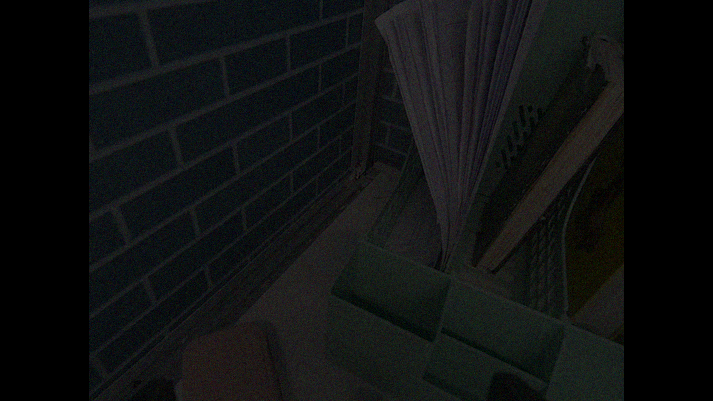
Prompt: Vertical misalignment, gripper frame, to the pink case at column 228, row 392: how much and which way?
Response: Down by 0.159 metres.

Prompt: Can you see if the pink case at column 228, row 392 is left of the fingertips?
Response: Yes.

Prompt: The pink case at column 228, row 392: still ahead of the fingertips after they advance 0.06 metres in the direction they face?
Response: Yes.

